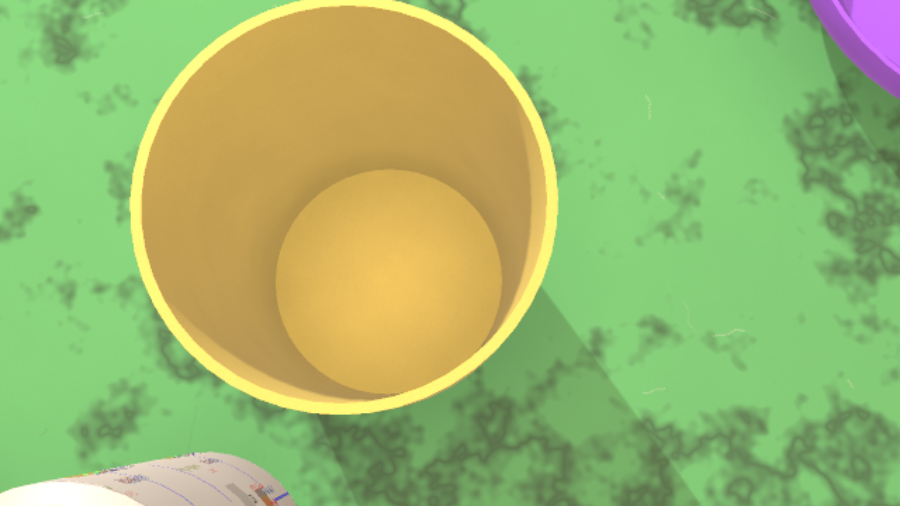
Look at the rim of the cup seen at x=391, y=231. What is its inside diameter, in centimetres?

7.9

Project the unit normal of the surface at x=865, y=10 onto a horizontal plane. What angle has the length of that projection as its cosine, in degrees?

90

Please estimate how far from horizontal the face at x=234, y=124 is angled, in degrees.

89

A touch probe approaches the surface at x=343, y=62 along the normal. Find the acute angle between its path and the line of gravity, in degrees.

89

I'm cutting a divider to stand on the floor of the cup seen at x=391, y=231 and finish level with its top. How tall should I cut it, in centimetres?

12.6

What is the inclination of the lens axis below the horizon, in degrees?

81

